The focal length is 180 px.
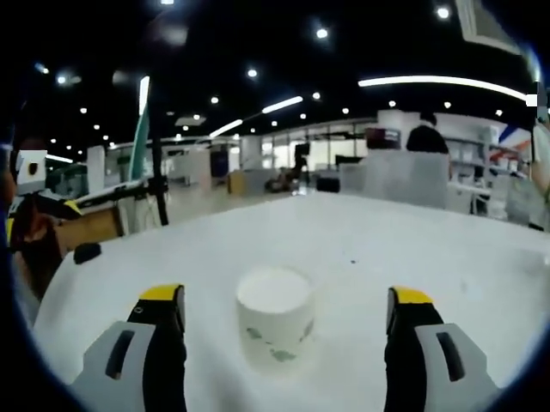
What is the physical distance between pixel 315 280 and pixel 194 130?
6475 mm

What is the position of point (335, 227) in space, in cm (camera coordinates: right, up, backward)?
(13.4, -4.6, -46.2)

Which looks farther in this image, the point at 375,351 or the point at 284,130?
the point at 284,130

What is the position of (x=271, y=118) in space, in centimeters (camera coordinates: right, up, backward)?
(-42.3, 299.8, -544.8)

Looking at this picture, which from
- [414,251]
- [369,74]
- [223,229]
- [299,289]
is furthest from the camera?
[369,74]

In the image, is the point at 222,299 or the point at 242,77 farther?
the point at 242,77

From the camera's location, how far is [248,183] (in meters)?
5.30

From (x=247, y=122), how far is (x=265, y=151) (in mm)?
1193

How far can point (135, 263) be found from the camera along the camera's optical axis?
0.870ft

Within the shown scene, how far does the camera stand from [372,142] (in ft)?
7.96

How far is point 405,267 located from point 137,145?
0.72 metres

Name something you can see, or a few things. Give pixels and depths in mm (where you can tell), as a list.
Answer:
- upside-down paper cup (275, 327): 95 mm
- white table (446, 249)

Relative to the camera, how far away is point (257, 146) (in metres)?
5.59

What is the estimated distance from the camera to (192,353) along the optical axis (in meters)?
0.12

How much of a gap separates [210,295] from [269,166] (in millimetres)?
5833

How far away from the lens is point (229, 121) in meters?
5.28

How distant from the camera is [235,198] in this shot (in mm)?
5172

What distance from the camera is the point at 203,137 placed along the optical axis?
17.816 ft
